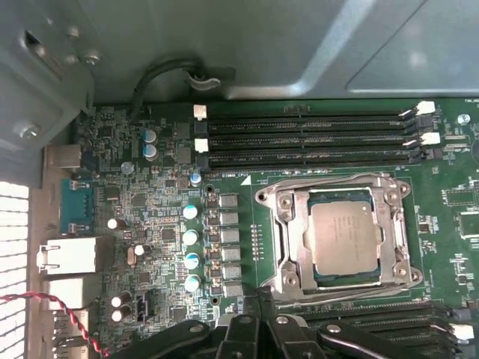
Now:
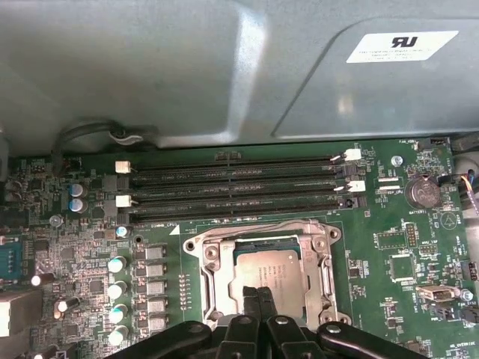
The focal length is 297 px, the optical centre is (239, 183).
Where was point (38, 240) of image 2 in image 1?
[109, 187]
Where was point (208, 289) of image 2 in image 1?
[282, 239]
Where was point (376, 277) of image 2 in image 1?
[446, 233]
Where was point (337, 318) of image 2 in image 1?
[410, 272]
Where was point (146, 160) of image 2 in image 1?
[216, 110]
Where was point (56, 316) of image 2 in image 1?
[129, 263]
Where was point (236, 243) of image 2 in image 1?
[310, 193]
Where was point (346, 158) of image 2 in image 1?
[419, 112]
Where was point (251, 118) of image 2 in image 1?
[339, 59]
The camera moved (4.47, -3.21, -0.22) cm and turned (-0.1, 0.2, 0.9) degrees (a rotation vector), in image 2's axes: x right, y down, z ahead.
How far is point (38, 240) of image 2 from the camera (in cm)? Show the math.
Match in image 1: (109, 187)
Lens distortion: small
With the camera's turn undone = (109, 187) rotated by (0.1, -0.2, -0.9) degrees = (108, 189)
Shift in x = 108 − 38 = 70 px
Pixels from centre = 108 − 239 = -131 px
Depth = (focal length × move right − pixels from centre × move ahead) ÷ shift = (297 × 4.47 − (-131) × (-0.22)) ÷ 70 = (1327.59 − 28.82) ÷ 70 = 1298.77 ÷ 70 = 18.6 cm
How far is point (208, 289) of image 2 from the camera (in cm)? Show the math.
Match in image 1: (282, 239)
Lens distortion: small
With the camera's turn undone = (282, 239) rotated by (0.1, -0.2, -0.9) degrees = (282, 238)
Shift in x = 282 − 208 = 74 px
Pixels from centre = 282 − 239 = 43 px
Depth = (focal length × move right − pixels from centre × move ahead) ÷ shift = (297 × 4.47 − 43 × (-0.22)) ÷ 74 = (1327.59 − (-9.46)) ÷ 74 = 1337.05 ÷ 74 = 18.1 cm
